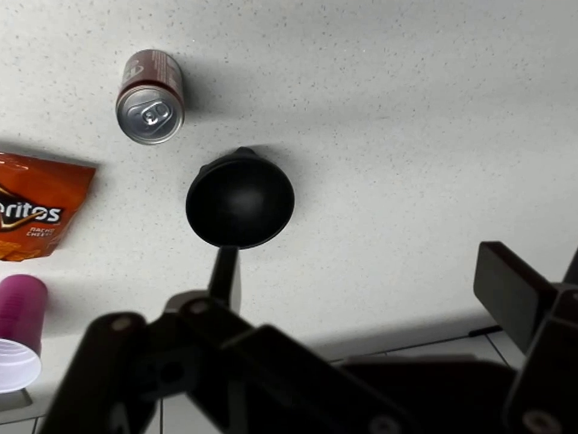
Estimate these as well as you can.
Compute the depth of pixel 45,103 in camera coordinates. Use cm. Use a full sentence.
Pixel 45,103 is at a depth of 43.9 centimetres.

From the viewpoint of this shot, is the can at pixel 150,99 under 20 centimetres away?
No

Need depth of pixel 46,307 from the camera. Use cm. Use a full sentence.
The distance from the camera to pixel 46,307 comes out to 59.0 centimetres.

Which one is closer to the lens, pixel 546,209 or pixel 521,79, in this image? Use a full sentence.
For pixel 546,209 versus pixel 521,79, closer to the camera is pixel 521,79.

